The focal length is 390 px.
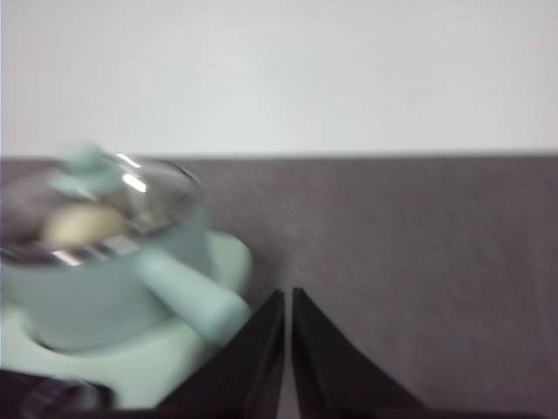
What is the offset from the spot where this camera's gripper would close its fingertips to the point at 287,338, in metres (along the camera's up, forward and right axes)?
(-0.086, 0.227, 0.000)

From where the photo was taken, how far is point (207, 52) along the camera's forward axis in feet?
2.309

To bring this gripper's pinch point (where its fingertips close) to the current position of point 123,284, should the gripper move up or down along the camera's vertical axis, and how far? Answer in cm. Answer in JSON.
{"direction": "down", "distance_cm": 2.1}

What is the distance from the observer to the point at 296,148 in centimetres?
74.8

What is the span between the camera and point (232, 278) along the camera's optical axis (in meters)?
0.354

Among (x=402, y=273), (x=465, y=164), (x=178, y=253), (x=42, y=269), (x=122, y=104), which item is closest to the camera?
(x=42, y=269)

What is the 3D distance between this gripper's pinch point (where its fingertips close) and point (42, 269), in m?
0.200

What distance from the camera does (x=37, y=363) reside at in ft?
0.925

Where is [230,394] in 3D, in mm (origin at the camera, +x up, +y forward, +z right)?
(-33, 70, -10)

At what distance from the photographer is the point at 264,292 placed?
1.348ft

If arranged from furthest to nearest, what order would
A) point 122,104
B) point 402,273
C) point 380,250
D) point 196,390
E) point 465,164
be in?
point 122,104 → point 465,164 → point 380,250 → point 402,273 → point 196,390

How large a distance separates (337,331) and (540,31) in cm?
67.3

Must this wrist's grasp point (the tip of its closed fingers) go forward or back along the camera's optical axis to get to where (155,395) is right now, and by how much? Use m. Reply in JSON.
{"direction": "forward", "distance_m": 0.127}

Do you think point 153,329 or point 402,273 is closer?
point 153,329

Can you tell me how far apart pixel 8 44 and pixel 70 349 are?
765 millimetres

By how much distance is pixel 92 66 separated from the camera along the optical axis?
763 mm

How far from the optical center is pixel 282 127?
28.94 inches

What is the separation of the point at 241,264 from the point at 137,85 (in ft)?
1.787

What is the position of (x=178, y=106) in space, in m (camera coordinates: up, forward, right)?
(0.198, 0.762, -0.208)

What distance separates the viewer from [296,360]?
0.366 ft

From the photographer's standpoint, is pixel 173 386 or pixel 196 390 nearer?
pixel 196 390

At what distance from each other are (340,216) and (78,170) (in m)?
0.341

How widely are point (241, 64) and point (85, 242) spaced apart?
1.592 feet

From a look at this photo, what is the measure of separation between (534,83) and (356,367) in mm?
688

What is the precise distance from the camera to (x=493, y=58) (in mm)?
609

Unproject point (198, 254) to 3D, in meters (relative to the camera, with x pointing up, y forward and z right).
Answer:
(-0.036, 0.307, -0.068)
